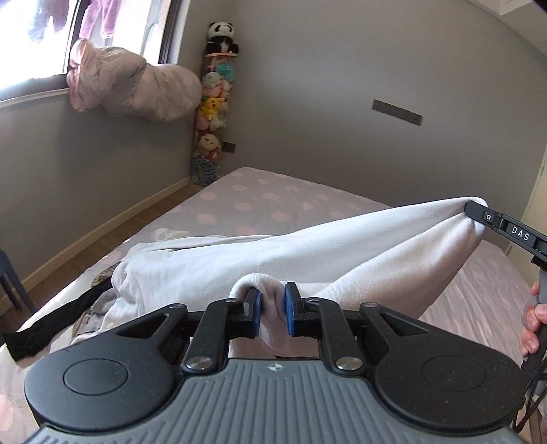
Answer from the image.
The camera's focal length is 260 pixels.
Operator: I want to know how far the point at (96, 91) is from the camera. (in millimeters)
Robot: 743mm or so.
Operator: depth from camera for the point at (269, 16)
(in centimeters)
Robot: It's 156.7cm away.
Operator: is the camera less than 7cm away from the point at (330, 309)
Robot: no
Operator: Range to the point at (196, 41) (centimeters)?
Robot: About 151.1cm from the camera.
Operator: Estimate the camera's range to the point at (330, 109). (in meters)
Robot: 1.824m from the camera.
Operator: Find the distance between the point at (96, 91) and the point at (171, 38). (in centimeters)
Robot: Close to 102.4cm.
